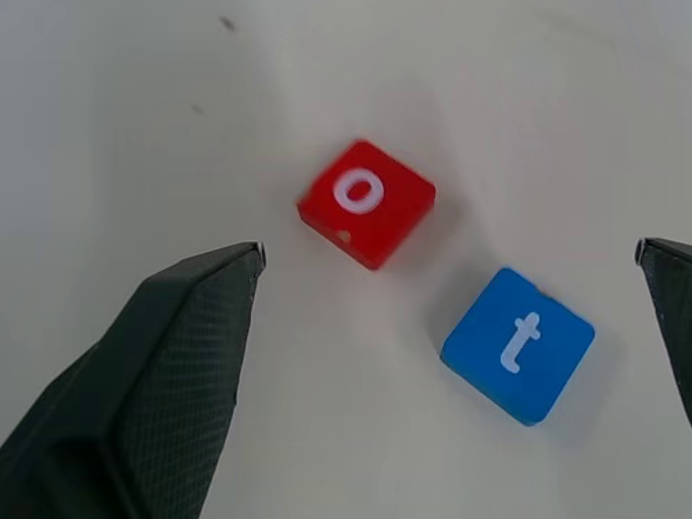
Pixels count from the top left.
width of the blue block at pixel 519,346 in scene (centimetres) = 3.1
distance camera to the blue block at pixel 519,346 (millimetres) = 147
